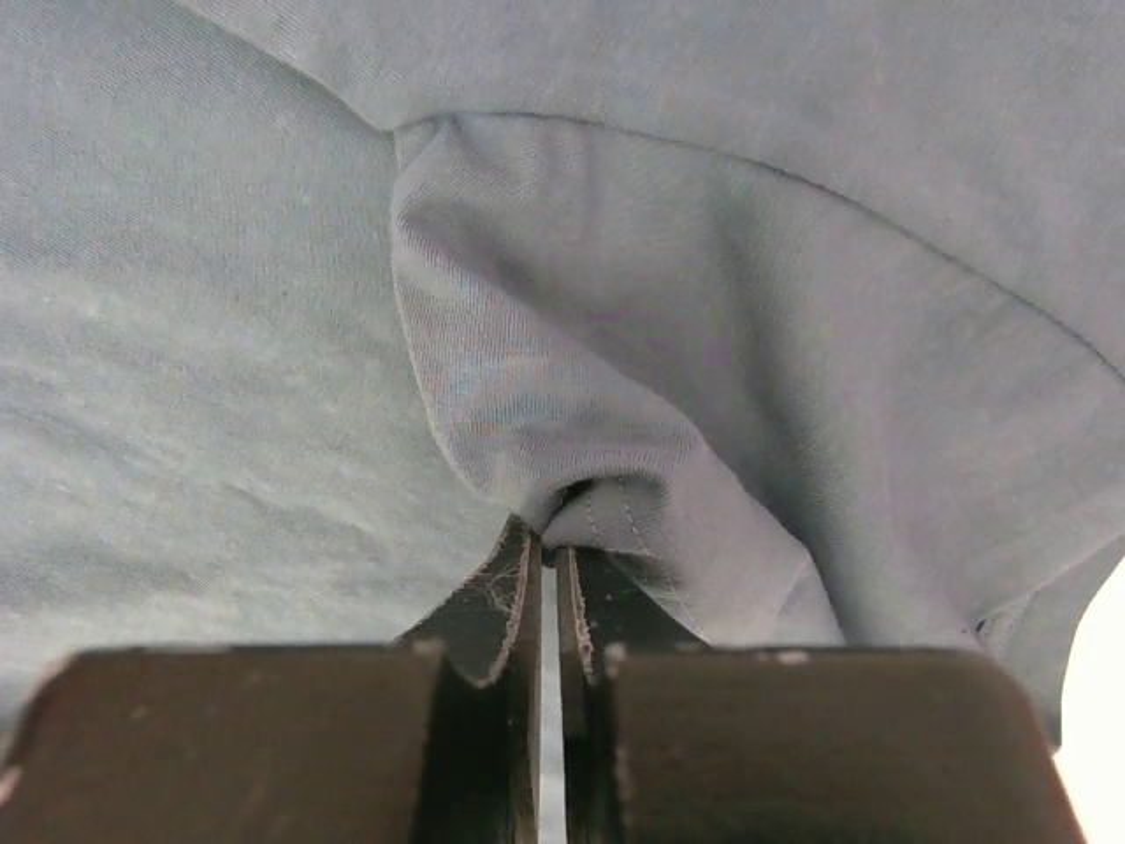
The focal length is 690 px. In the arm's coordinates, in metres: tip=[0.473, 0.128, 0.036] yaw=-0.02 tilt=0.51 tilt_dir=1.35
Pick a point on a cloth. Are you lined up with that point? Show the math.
Cloth: pixel (732, 291)
Going straight down, the gripper lands at: (542, 483)
Offset right in the picture ≈ 0.040 m
Offset up in the picture ≈ 0.047 m
Picture right, in the arm's axes = (cos(yaw), sin(yaw)) = (cos(-0.02), sin(-0.02)) = (1.000, -0.020)
Picture up, in the arm's axes = (-sin(yaw), cos(yaw)) = (0.020, 1.000)
Move = offset right × picture right + offset up × picture up = 0.040 × (1.000, -0.020) + 0.047 × (0.020, 1.000) = (0.041, 0.046) m
Target = tip + move = (0.473, 0.128) + (0.041, 0.046) = (0.514, 0.174) m
Distance to move = √(0.041² + 0.046²) = 0.062 m
Lined up (within 0.02 m)? 0.062 ≥ 0.02, so no
